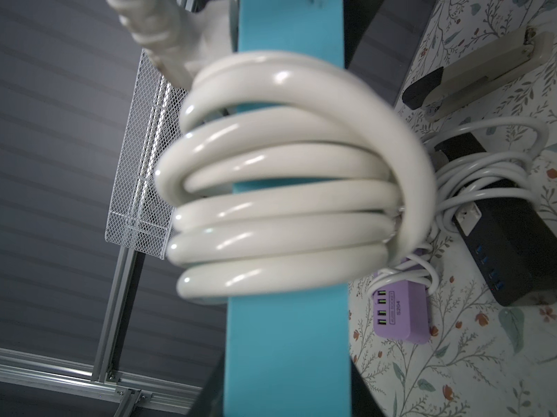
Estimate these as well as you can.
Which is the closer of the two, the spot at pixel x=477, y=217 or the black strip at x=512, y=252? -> The black strip at x=512, y=252 is nearer the lens.
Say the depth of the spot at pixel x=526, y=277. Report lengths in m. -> I'd estimate 0.157 m.
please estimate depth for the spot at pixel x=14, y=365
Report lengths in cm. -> Around 58.5 cm.
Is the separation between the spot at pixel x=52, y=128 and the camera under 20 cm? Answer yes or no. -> no
